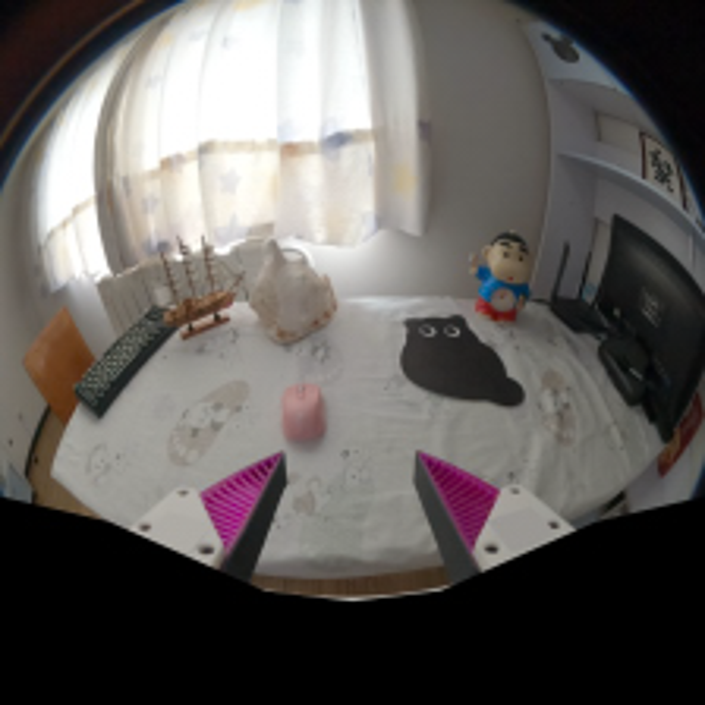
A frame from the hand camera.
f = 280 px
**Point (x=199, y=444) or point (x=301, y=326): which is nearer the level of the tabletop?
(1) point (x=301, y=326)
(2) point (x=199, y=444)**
(2)

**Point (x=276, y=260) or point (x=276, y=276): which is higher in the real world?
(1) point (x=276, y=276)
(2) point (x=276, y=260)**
(2)

